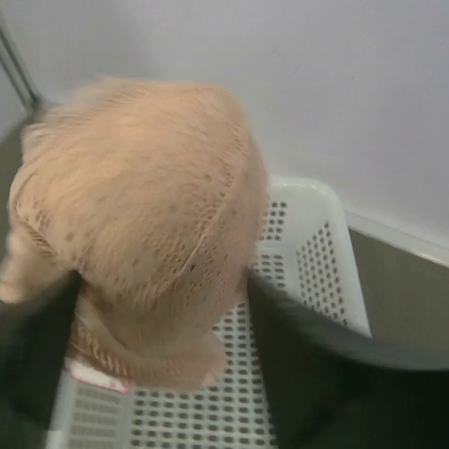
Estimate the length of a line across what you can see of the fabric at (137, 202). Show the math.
Physical size ≈ 11.8 cm
Edges: (100, 368), (164, 82)
Apparent size = sqrt((164 - 100)^2 + (368 - 82)^2) = 293 px
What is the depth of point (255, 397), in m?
0.385
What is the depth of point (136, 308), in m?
0.133
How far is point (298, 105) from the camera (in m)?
0.424
